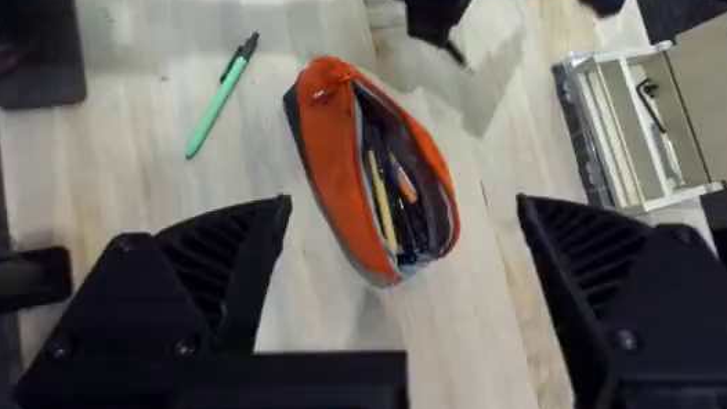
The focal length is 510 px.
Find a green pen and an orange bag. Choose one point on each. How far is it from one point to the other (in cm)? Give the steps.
Green pen: pixel (235, 68), depth ~ 51.4 cm
Orange bag: pixel (373, 162), depth ~ 50.1 cm
Difference across the image ~ 17.0 cm
Depth difference = 51.4 - 50.1 = 1.3 cm
Total distance = sqrt(difference across the image**2 + depth difference**2) = sqrt(17.0**2 + 1.3**2) = 17.0 cm
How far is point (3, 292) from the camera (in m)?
0.357
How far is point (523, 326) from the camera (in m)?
0.554
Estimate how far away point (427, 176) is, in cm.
48.1
